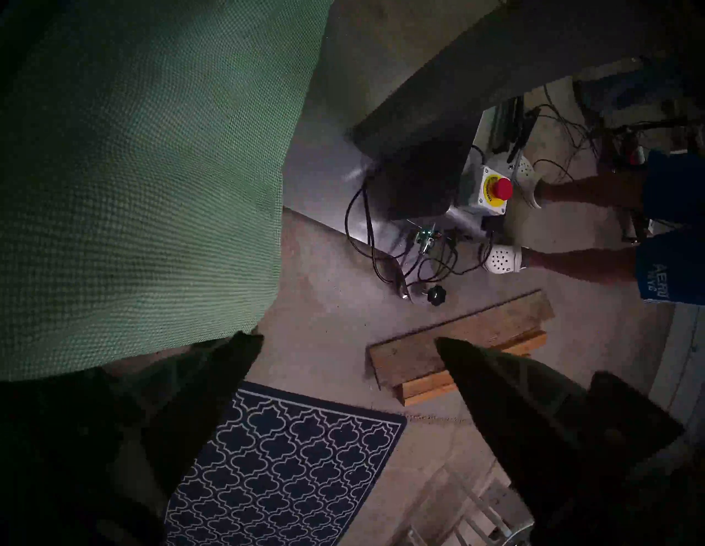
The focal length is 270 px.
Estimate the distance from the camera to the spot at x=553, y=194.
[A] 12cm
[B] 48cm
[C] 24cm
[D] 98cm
[D] 98cm

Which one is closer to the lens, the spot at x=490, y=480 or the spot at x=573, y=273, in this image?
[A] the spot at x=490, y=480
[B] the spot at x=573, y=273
[B] the spot at x=573, y=273

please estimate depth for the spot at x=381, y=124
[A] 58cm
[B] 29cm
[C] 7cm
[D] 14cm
[A] 58cm

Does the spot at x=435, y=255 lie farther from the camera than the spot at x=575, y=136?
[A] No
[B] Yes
[A] No

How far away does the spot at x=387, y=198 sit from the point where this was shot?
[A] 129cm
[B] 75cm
[B] 75cm

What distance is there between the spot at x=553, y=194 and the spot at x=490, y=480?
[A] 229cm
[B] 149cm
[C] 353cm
[B] 149cm

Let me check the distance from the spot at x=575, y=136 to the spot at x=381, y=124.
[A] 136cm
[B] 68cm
[A] 136cm

